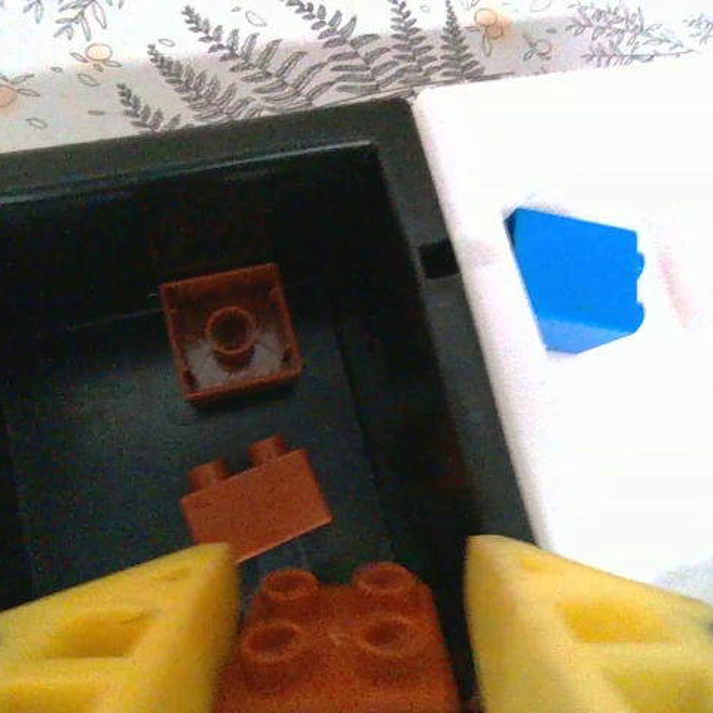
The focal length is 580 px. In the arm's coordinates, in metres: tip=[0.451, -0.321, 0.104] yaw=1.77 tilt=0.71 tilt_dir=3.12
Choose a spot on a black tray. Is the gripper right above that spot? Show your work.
Black tray: pixel (85, 164)
Spot straight below the gripper: (303, 539)
Offset right in the picture ≈ -0.047 m
Offset up in the picture ≈ 0.070 m
Picture right, in the arm's axes = (cos(yaw), sin(yaw)) = (cos(1.77), sin(1.77)) = (-0.198, 0.980)
Picture up, in the arm's axes = (-sin(yaw), cos(yaw)) = (-0.980, -0.198)
Move = offset right × picture right + offset up × picture up = -0.047 × (-0.198, 0.980) + 0.070 × (-0.980, -0.198) = (-0.059, -0.060) m
Goal = tip + move = (0.451, -0.321) + (-0.059, -0.060) = (0.392, -0.381) m
Distance to move = √((-0.059)² + (-0.060)²) = 0.084 m
Lined up (within 0.02 m)? 0.084 ≥ 0.02, so no
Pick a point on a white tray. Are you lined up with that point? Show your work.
White tray: pixel (694, 134)
Spot straight below the gripper: (303, 539)
Offset right in the picture ≈ 0.095 m
Offset up in the picture ≈ 0.100 m
Picture right, in the arm's axes = (cos(yaw), sin(yaw)) = (cos(1.77), sin(1.77)) = (-0.198, 0.980)
Picture up, in the arm's axes = (-sin(yaw), cos(yaw)) = (-0.980, -0.198)
Move = offset right × picture right + offset up × picture up = 0.095 × (-0.198, 0.980) + 0.100 × (-0.980, -0.198) = (-0.117, 0.073) m
Goal = tip + move = (0.451, -0.321) + (-0.117, 0.073) = (0.334, -0.248) m
Distance to move = √((-0.117)² + 0.073²) = 0.138 m
Lined up (within 0.02 m)? 0.138 ≥ 0.02, so no
